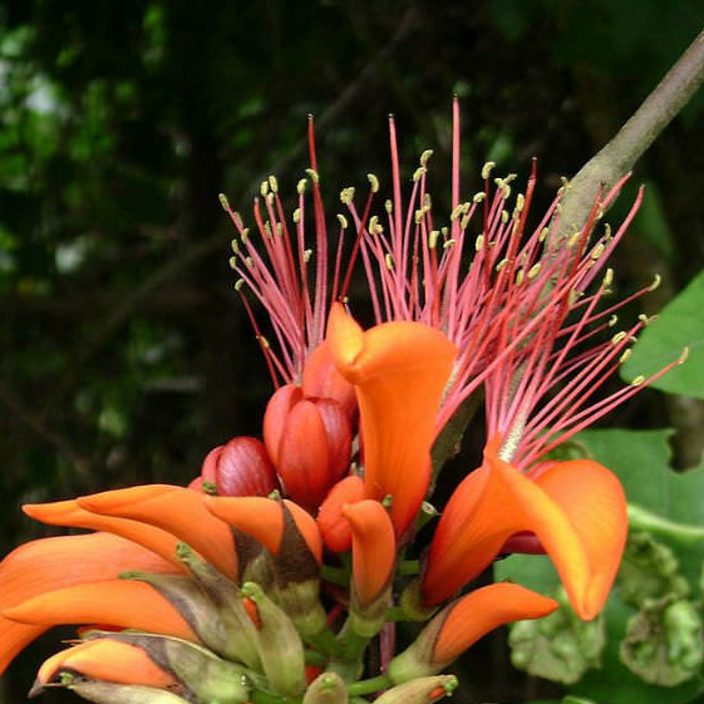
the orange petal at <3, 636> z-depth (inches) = 12.2
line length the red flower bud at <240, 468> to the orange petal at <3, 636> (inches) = 1.7
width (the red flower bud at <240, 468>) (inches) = 0.4
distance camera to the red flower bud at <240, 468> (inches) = 12.5
